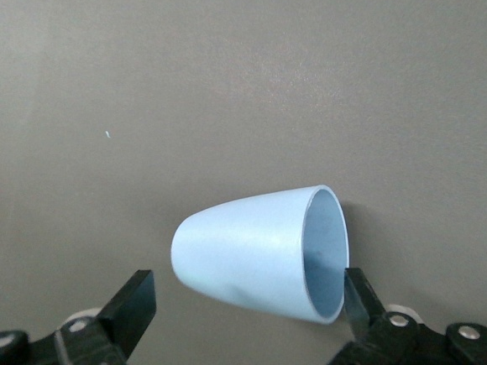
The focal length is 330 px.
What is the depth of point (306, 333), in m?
0.24
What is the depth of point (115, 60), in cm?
33.6
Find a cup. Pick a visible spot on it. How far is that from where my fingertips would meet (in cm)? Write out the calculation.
Where the fingertips would meet: at (250, 290), depth ≈ 16.4 cm
Cup: at (269, 252), depth ≈ 16.3 cm
Forward = object depth − fingertip depth = 16.3 − 16.4 = -0.1 cm
Right of the fingertips ≈ 1.0 cm
Down from the fingertips ≈ -2.0 cm
Distance = √(forward² + right² + down²) = √((-0.1)² + 1.0² + (-2.0)²) = 2.2 cm
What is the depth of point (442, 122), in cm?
20.8
